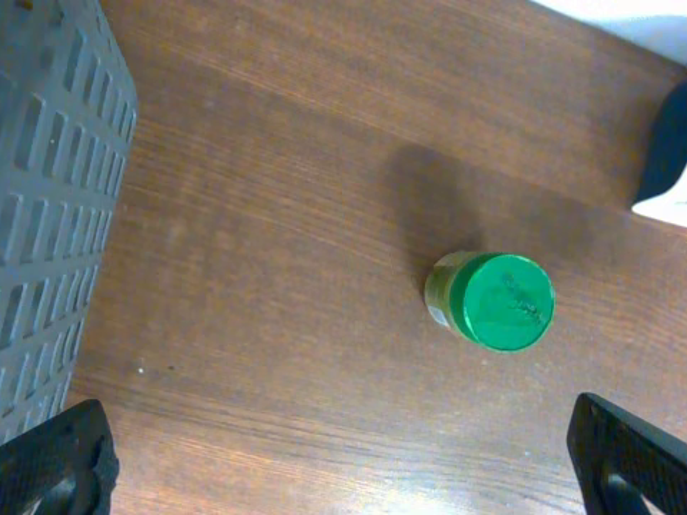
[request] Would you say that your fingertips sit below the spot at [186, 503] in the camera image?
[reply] no
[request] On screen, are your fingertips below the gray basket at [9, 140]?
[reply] yes
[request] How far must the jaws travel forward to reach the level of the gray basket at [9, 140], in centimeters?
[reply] ~9.1 cm
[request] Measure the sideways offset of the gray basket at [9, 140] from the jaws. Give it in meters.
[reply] 0.116 m left
